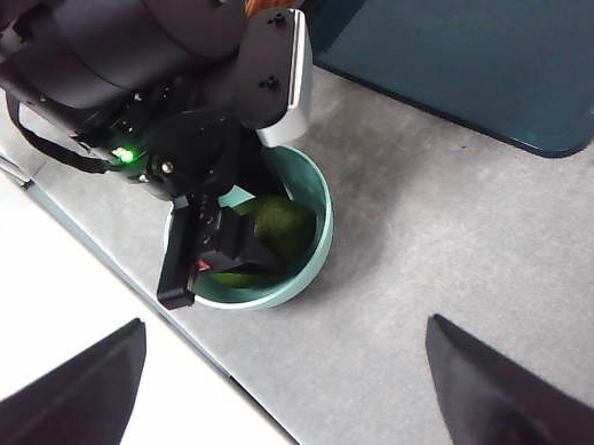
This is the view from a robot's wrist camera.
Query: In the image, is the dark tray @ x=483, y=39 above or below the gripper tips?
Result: above
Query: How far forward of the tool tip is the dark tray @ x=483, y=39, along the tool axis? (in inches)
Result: 12.1 inches
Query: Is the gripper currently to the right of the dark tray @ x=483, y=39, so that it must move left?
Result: nope
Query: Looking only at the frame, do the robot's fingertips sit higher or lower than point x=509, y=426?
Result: higher
